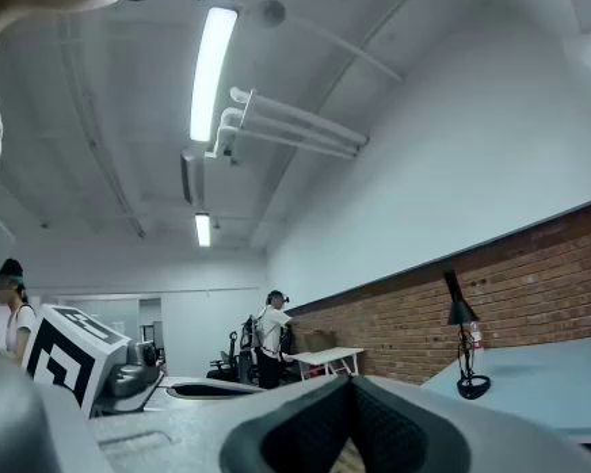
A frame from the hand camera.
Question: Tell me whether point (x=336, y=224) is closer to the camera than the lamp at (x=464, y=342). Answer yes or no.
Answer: no

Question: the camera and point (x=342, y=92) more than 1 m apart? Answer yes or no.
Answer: yes

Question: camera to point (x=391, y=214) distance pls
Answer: approximately 1.56 m

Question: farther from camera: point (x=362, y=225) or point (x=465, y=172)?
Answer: point (x=362, y=225)

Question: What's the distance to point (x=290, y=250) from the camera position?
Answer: approximately 3.65 m

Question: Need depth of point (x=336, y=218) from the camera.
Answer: approximately 2.33 m

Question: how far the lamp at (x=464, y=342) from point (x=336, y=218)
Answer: approximately 1.92 m

